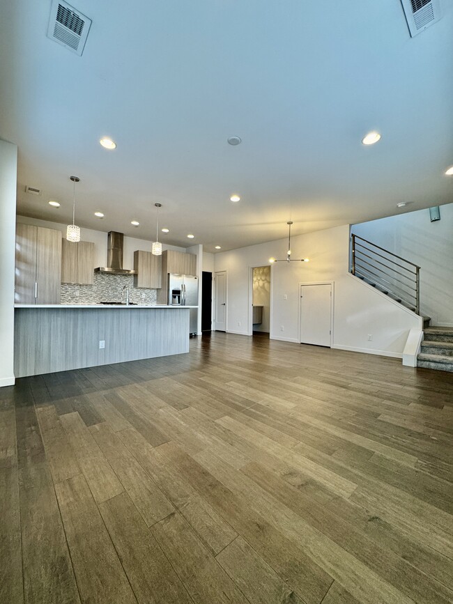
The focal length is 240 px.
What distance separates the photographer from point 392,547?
108 centimetres

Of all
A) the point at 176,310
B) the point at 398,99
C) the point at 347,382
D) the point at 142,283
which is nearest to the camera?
the point at 398,99

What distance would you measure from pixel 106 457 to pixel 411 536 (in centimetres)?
182

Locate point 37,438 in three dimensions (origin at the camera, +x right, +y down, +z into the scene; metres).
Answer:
(-1.50, 1.09, 1.89)

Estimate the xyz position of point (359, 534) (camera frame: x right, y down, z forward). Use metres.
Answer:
(0.64, 1.12, 1.14)

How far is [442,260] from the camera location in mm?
5684

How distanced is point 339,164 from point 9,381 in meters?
5.11

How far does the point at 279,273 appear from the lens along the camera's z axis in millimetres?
7141

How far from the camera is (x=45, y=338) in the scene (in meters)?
3.51

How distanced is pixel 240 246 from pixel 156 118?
5.76 metres

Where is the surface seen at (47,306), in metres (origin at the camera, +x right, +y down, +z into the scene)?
(-2.54, 0.07, 3.37)

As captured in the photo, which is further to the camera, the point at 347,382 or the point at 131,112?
the point at 347,382

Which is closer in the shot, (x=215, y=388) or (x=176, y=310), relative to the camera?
(x=215, y=388)

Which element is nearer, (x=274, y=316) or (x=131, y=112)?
(x=131, y=112)

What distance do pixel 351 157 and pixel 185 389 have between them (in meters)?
3.61

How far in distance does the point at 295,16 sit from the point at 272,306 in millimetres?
6195

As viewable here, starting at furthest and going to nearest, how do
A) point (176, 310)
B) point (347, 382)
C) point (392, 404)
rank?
point (176, 310) → point (347, 382) → point (392, 404)

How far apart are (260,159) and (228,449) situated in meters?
3.26

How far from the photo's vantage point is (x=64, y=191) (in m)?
4.22

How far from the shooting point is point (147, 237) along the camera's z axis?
287 inches

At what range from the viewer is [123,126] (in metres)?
2.57

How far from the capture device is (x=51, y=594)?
89cm

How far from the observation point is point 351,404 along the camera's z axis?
261cm
